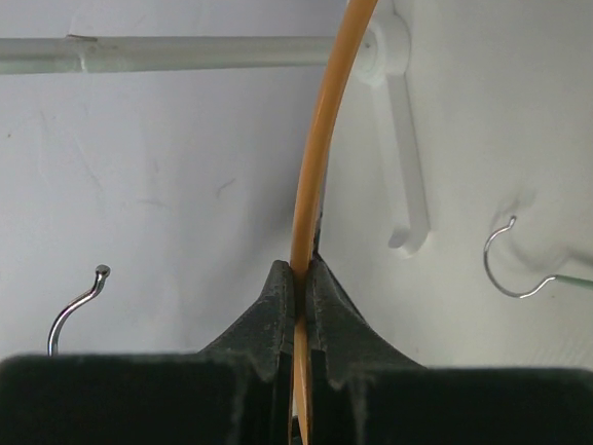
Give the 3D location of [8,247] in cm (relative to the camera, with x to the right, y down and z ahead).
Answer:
(-35.4, 3.0, 55.0)

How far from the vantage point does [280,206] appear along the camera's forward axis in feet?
2.218

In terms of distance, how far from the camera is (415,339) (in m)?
0.443

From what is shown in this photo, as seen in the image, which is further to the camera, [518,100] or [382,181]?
[382,181]

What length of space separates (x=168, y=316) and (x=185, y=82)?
1.238 feet

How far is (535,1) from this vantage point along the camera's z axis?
0.257m

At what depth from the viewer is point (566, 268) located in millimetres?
268

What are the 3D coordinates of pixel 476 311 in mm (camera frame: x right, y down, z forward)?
(144, 72, 352)

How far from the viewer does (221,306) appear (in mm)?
749

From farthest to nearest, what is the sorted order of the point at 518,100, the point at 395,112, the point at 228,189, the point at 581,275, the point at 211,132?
the point at 228,189
the point at 211,132
the point at 395,112
the point at 518,100
the point at 581,275

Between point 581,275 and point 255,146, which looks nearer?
point 581,275

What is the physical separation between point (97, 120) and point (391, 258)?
362 mm

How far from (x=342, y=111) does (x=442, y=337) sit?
0.876 feet

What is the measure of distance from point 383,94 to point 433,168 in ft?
0.262

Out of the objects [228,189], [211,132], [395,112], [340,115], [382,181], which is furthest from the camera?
[228,189]

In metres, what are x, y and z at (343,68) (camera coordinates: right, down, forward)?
(0.012, -0.040, 0.115)

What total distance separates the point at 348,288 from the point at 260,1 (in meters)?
0.359

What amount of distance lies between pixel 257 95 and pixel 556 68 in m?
0.374

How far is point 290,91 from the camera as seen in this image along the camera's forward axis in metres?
0.574

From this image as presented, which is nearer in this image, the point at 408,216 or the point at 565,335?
the point at 565,335

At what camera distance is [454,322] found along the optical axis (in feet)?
1.246

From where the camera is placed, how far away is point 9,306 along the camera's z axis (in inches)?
23.52

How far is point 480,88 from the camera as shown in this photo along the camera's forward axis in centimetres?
30.8
